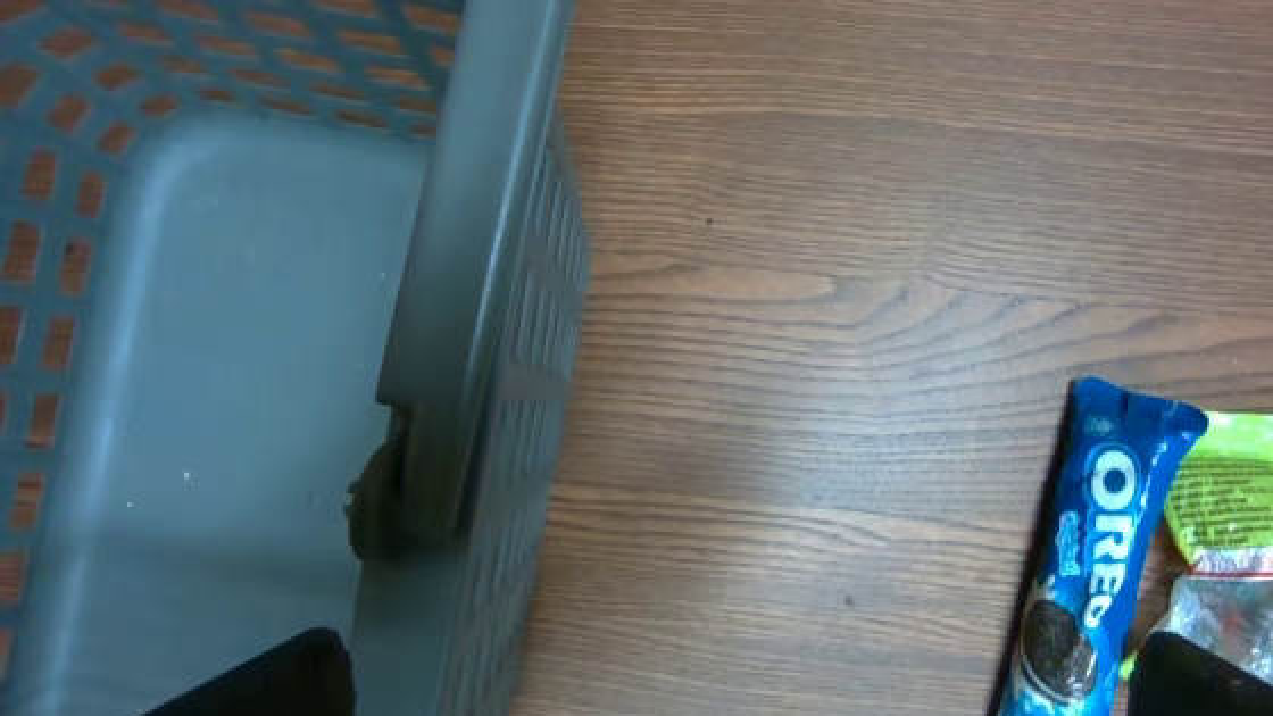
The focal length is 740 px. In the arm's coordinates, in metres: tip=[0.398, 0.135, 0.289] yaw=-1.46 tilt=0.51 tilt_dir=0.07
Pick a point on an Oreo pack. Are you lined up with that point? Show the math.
Oreo pack: pixel (1133, 430)
Spot straight below the gripper: (717, 504)
Error right in the picture ≈ 0.207 m
Error up in the picture ≈ 0.039 m
Picture right, in the arm's axes = (cos(yaw), sin(yaw)) = (cos(-1.46), sin(-1.46)) = (0.111, -0.994)
Picture up, in the arm's axes = (-sin(yaw), cos(yaw)) = (0.994, 0.111)
Move = error right × picture right + error up × picture up = 0.207 × (0.111, -0.994) + 0.039 × (0.994, 0.111) = (0.062, -0.201) m
Goal = tip + move = (0.398, 0.135) + (0.062, -0.201) = (0.460, -0.066) m
Distance to move = √(0.062² + (-0.201)²) = 0.210 m
Lined up (within 0.02 m)? 0.210 ≥ 0.02, so no
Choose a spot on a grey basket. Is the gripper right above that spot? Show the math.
Grey basket: pixel (296, 235)
Spot straight below the gripper: (717, 504)
Error right in the picture ≈ -0.220 m
Error up in the picture ≈ 0.138 m
Picture right, in the arm's axes = (cos(yaw), sin(yaw)) = (cos(-1.46), sin(-1.46)) = (0.111, -0.994)
Picture up, in the arm's axes = (-sin(yaw), cos(yaw)) = (0.994, 0.111)
Move = error right × picture right + error up × picture up = -0.220 × (0.111, -0.994) + 0.138 × (0.994, 0.111) = (0.113, 0.234) m
Goal = tip + move = (0.398, 0.135) + (0.113, 0.234) = (0.511, 0.369) m
Distance to move = √(0.113² + 0.234²) = 0.260 m
Lined up (within 0.02 m)? 0.260 ≥ 0.02, so no
